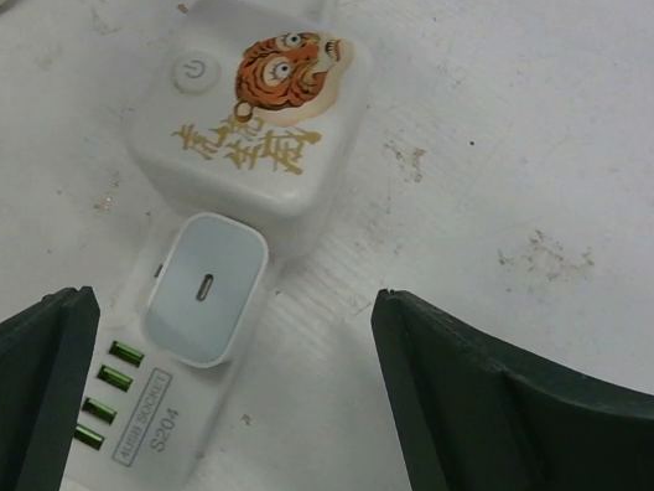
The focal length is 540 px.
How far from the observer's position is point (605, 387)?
0.293 ft

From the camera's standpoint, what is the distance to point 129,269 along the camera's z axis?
220mm

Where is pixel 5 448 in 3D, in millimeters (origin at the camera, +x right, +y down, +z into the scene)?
(-57, 36, 88)

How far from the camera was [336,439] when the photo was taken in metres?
0.215

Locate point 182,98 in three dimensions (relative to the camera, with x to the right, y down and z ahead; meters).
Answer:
(-0.039, -0.040, 0.141)

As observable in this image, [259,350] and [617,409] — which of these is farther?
[259,350]

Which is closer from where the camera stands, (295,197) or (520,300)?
(295,197)

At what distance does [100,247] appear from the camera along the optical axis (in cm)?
22.1

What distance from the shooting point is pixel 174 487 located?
0.609 feet

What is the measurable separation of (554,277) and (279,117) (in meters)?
0.147

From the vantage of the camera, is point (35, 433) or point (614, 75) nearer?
point (35, 433)

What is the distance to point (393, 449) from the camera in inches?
8.51

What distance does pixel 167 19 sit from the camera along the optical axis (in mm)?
244

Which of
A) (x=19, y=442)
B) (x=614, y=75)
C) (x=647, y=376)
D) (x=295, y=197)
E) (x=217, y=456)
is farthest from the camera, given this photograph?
(x=614, y=75)

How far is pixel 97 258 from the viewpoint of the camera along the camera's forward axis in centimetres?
22.0

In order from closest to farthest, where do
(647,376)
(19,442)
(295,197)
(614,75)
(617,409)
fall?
(617,409)
(19,442)
(295,197)
(647,376)
(614,75)

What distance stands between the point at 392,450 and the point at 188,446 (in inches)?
3.12

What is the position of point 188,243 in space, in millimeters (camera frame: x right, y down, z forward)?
(-40, -1, 150)

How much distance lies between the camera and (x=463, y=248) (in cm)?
23.4

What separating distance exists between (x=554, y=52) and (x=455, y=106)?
0.052m

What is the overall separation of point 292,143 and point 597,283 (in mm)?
157

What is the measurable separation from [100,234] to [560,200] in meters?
0.196

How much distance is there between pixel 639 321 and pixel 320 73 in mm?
172
